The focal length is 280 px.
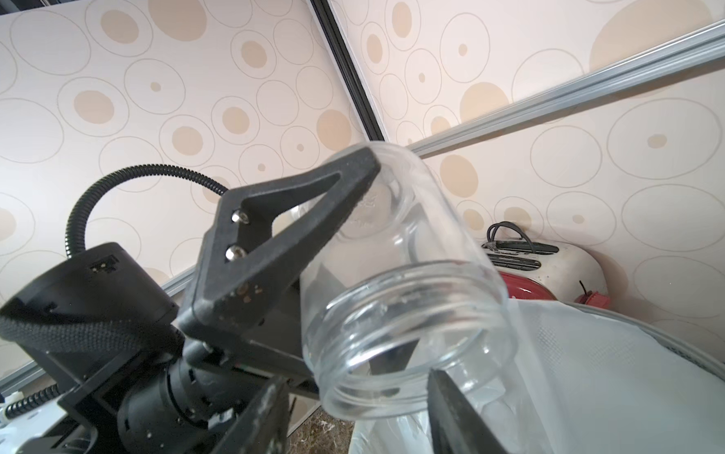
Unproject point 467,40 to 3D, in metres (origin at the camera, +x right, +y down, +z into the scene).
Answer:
(0.187, -0.309, 0.496)

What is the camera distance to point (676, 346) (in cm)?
19.2

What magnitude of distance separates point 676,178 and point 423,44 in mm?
455

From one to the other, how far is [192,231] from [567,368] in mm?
678

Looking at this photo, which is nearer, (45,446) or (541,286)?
(45,446)

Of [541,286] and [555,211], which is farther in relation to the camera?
[555,211]

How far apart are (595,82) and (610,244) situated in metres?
0.264

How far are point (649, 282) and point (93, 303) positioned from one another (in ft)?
2.240

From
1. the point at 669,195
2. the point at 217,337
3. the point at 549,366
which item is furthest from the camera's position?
the point at 669,195

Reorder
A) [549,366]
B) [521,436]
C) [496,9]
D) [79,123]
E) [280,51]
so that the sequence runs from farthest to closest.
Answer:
1. [280,51]
2. [79,123]
3. [496,9]
4. [521,436]
5. [549,366]

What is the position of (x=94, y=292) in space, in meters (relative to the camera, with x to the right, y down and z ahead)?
(-0.112, 0.026, 0.112)

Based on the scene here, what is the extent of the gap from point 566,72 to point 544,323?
350mm

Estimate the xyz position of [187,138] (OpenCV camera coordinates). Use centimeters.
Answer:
(-38.3, -17.9, 59.4)

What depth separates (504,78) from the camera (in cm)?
47.9

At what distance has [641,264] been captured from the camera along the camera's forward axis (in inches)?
17.93

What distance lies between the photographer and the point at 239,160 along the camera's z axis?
64.6 cm

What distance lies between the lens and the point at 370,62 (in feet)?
2.312

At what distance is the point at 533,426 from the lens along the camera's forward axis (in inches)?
12.00

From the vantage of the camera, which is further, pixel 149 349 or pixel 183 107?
pixel 183 107

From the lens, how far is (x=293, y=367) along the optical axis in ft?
0.406

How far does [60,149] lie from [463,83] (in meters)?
0.765

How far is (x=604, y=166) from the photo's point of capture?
0.432 metres

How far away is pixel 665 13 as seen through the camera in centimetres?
31.7
